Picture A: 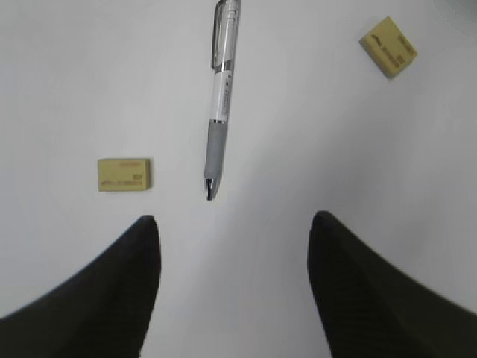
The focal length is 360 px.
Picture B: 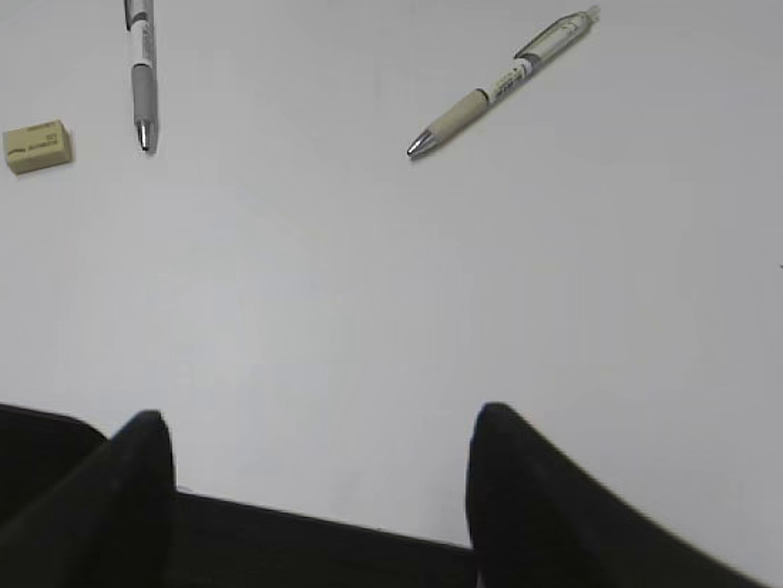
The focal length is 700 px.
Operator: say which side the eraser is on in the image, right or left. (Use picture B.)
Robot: left
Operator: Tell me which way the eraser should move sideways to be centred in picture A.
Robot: left
